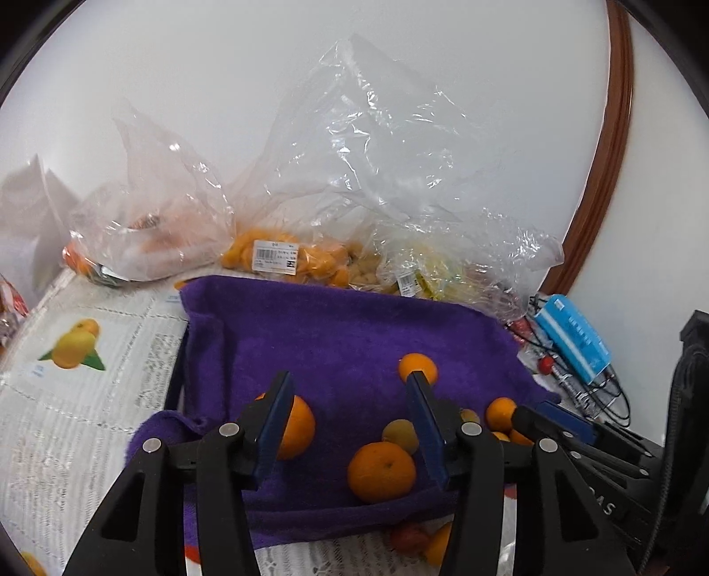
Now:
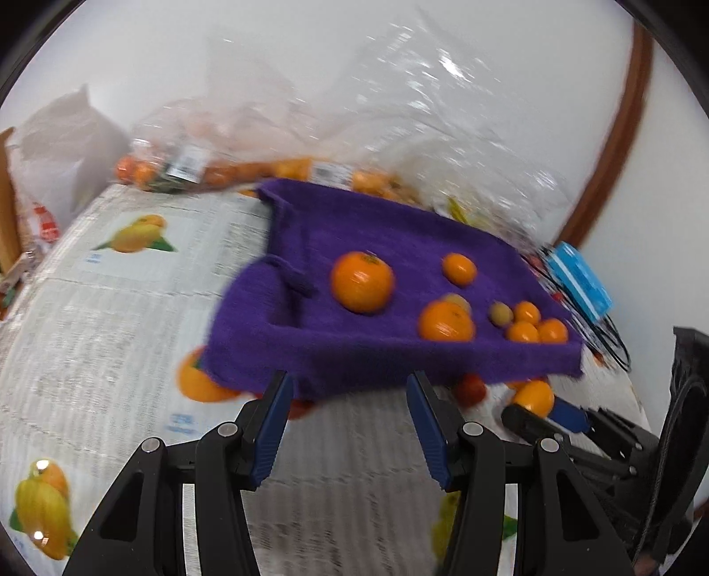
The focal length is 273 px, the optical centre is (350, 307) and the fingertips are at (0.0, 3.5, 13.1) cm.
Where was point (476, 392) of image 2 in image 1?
[409, 544]
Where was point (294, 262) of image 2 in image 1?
[210, 397]
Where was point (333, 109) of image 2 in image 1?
[254, 188]
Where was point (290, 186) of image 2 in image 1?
[217, 285]
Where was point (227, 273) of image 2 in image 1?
[147, 404]
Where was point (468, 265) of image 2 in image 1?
[428, 365]
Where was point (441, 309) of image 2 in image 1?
[372, 458]
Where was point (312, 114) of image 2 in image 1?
[229, 201]
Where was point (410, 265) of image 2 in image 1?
[357, 371]
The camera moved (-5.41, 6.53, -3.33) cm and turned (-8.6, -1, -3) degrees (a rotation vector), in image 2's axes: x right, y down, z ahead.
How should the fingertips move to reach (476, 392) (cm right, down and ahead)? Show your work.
In image 1: (409, 544)
Lens distortion: too large to triangulate
Depth ~ 16.3 cm
Right of the camera ~ 8.5 cm
Down from the camera ~ 5.7 cm
Offset = (right, down, depth) - fingertips = (8.5, 5.7, 16.3) - (0.0, 3.5, 13.1) = (8.5, 2.2, 3.2) cm
Would closing now pinch that exact spot? no
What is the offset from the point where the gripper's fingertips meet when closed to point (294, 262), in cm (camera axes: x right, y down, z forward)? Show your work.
In image 1: (210, 397)
Lens distortion: too large to triangulate
Depth ~ 20.5 cm
Right of the camera = (x - centre x) * depth / focal length = (294 - 350) * 20.5 / 273 = -4.2 cm
Down from the camera = (y - centre y) * depth / focal length = (262 - 307) * 20.5 / 273 = -3.4 cm
Offset = (right, down, depth) - fingertips = (-4.2, -3.4, 20.5) - (0.0, 3.5, 13.1) = (-4.2, -6.9, 7.4) cm
Would closing now pinch that exact spot? no
